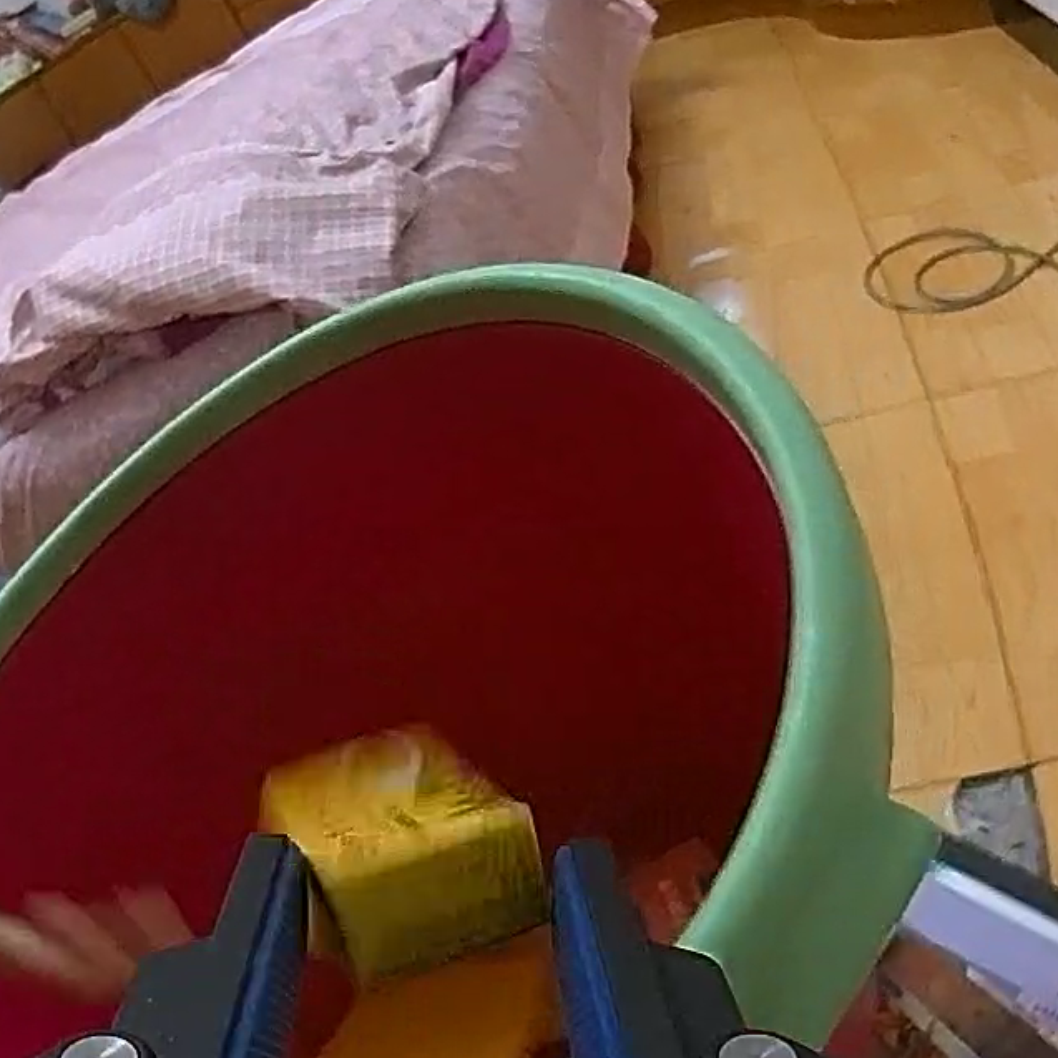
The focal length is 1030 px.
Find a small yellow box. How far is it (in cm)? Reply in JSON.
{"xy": [424, 861], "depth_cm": 12.0}
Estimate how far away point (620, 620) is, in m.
0.295
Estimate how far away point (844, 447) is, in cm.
104.8
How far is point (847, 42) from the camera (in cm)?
195.7
